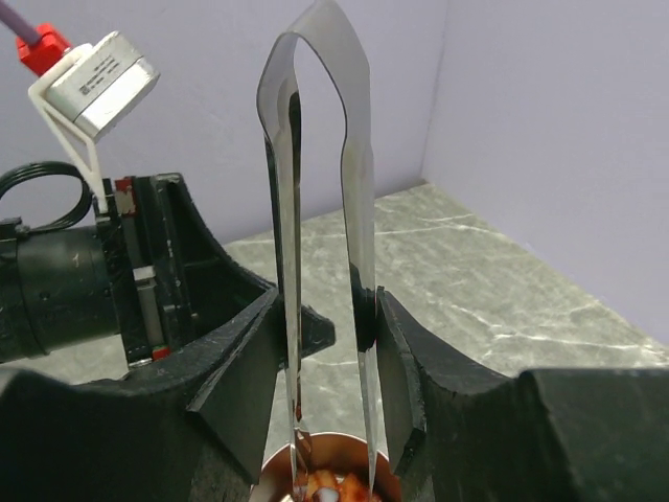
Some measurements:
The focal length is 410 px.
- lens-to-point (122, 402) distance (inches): 2
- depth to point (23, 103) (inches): 16
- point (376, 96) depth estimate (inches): 25
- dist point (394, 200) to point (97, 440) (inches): 27
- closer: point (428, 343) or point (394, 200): point (428, 343)
